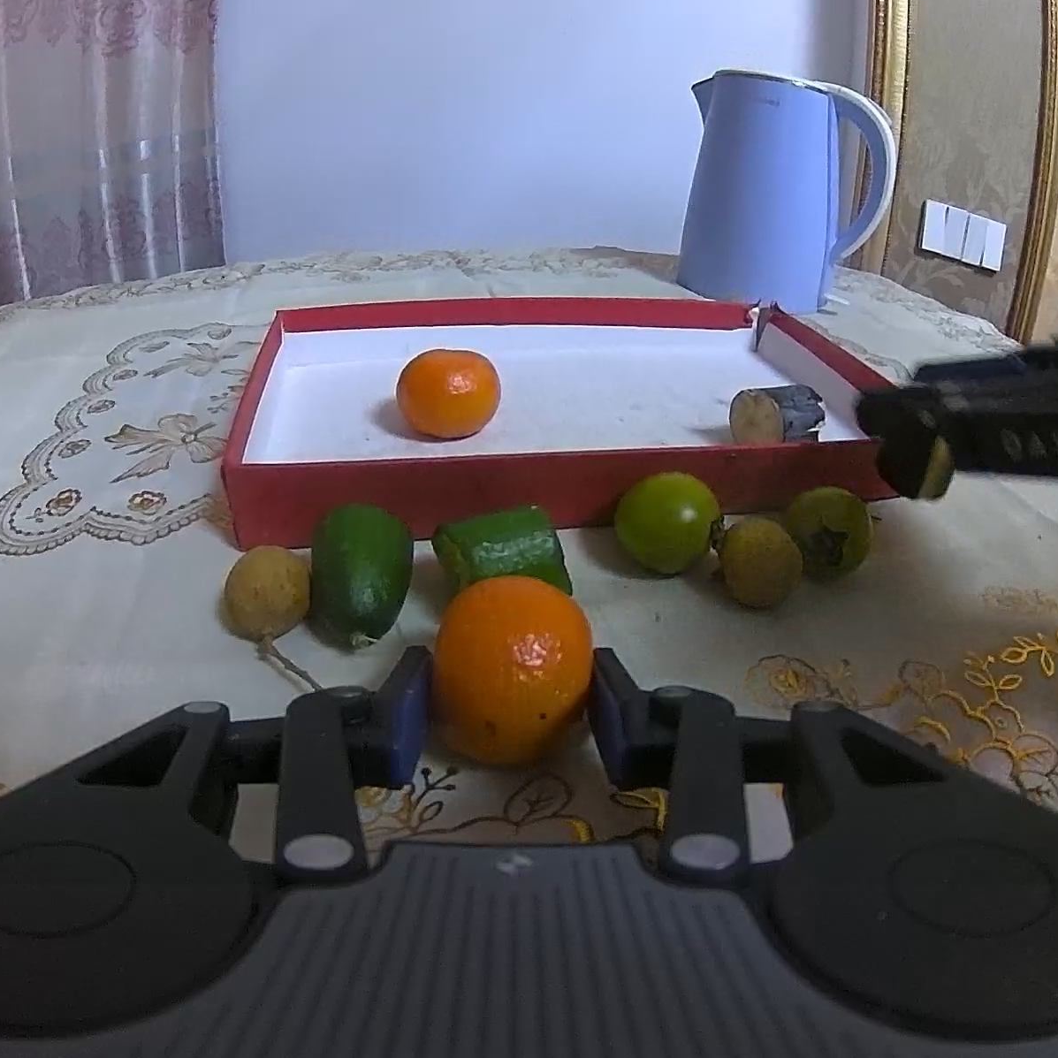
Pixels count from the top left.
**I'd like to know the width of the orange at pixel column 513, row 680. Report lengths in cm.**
My estimate is 3.2 centimeters.

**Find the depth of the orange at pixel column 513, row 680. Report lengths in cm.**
12.5 centimeters.

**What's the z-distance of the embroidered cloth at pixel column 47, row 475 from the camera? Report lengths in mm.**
Somewhere near 253 millimeters.

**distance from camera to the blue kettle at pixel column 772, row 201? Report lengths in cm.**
Roughly 52.1 centimeters.

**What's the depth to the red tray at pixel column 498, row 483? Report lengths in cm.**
It's about 21.8 centimeters away.

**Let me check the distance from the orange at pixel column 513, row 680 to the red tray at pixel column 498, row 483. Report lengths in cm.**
I'd say 10.2 centimeters.

